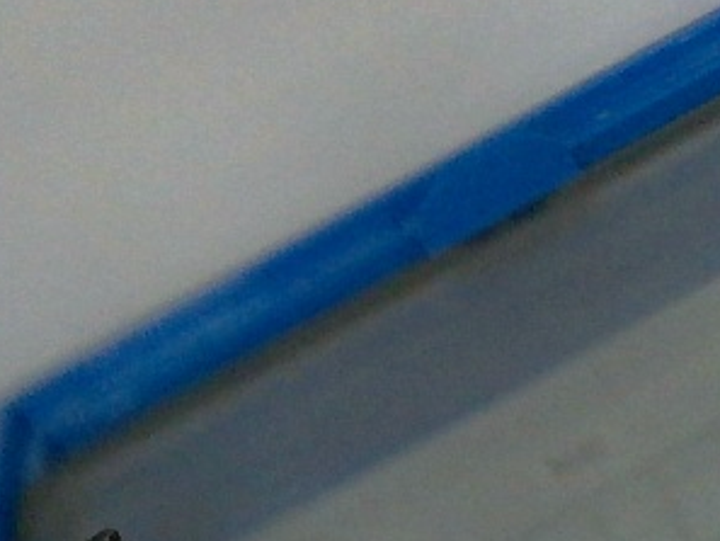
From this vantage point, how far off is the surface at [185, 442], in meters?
It's roughly 0.402 m from the lens.
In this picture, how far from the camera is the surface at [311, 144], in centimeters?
I'd estimate 47.2 cm.
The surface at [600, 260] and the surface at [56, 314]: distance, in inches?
About 10.3 in.
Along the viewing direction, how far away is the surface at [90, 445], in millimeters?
Close to 431 mm.
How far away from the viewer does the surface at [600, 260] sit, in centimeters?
Roughly 38.6 cm.
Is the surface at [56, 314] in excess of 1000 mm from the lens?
no
